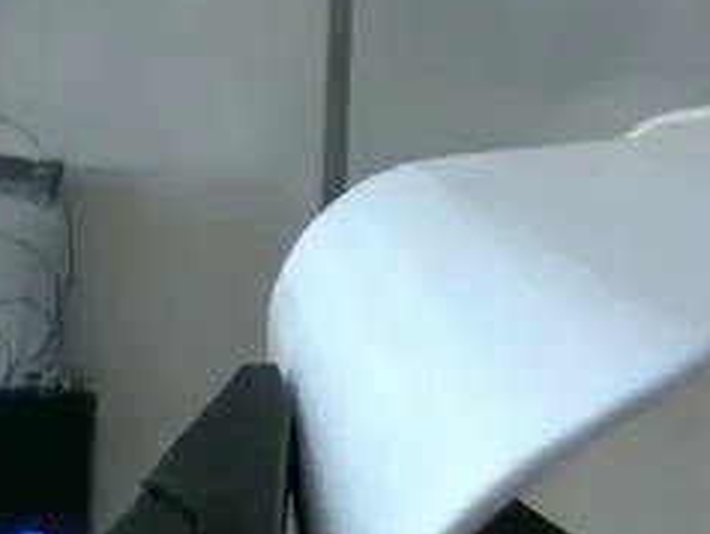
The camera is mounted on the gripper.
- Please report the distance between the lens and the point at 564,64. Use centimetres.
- 165 centimetres
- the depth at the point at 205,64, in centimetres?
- 239 centimetres
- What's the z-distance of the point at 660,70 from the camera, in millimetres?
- 1526 millimetres
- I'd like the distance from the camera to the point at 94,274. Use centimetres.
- 272 centimetres
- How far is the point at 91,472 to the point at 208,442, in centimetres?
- 280 centimetres
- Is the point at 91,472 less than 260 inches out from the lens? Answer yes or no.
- yes
